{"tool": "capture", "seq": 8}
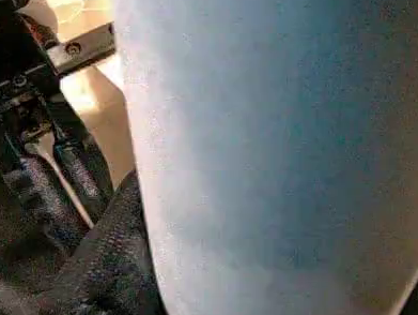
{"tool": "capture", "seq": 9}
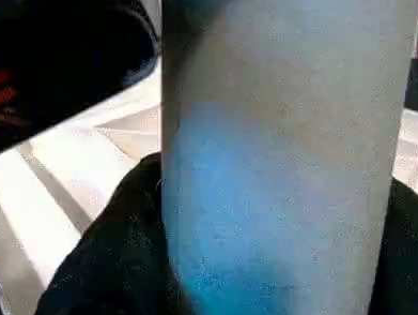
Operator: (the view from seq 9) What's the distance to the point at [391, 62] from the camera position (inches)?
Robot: 2.4 inches
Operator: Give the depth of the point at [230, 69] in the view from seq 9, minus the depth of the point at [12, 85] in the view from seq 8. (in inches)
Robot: -4.8 inches
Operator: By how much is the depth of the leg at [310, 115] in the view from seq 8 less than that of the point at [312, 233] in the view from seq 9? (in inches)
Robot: 1.0 inches
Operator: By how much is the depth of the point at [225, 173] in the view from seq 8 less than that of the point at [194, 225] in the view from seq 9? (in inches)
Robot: 0.8 inches
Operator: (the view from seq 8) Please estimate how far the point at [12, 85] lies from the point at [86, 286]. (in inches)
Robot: 5.3 inches
